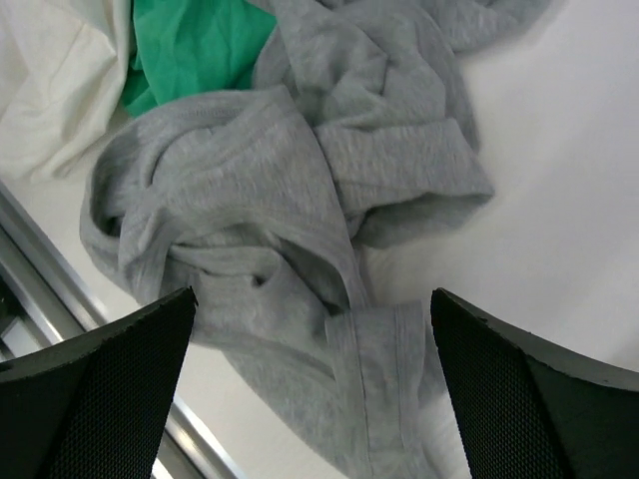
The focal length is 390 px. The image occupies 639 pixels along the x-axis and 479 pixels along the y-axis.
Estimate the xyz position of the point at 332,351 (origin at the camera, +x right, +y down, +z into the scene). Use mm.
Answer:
(7, 54, 194)

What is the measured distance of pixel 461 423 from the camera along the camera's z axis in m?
0.120

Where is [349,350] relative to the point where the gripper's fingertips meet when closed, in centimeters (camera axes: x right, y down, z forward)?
(1.9, 3.3, 4.3)

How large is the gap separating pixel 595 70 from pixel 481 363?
0.209 m

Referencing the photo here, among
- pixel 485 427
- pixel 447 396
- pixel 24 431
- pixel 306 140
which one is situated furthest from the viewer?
pixel 447 396

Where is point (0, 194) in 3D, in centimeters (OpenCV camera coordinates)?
(-25.2, -3.9, 30.5)

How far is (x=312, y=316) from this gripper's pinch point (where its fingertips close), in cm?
5.7

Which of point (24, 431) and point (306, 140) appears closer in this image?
point (24, 431)

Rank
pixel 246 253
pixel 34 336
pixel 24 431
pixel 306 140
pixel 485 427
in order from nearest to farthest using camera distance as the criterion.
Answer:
1. pixel 24 431
2. pixel 485 427
3. pixel 306 140
4. pixel 246 253
5. pixel 34 336

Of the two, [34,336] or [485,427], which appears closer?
[485,427]

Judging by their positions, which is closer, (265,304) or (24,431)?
(24,431)

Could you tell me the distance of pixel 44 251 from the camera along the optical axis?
0.965 ft

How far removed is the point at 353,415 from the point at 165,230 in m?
0.135

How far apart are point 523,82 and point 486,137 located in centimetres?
3.8

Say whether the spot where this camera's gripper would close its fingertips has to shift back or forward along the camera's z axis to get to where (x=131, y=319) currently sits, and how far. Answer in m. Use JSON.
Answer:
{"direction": "back", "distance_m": 0.039}

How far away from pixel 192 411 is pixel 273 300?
0.126 metres

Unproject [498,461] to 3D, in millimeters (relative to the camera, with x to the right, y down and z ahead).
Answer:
(44, 54, 95)

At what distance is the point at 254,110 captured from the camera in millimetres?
180

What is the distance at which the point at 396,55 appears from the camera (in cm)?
19.6

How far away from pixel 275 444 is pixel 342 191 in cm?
17.1

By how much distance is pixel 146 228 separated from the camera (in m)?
0.197

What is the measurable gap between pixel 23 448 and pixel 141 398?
0.140ft

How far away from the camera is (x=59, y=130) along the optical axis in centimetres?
25.0

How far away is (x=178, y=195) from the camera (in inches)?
7.37

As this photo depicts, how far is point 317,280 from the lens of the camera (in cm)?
20.9

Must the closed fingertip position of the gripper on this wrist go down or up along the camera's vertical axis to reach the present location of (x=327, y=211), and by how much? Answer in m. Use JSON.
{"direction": "up", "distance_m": 0.035}

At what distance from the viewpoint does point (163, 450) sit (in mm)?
264
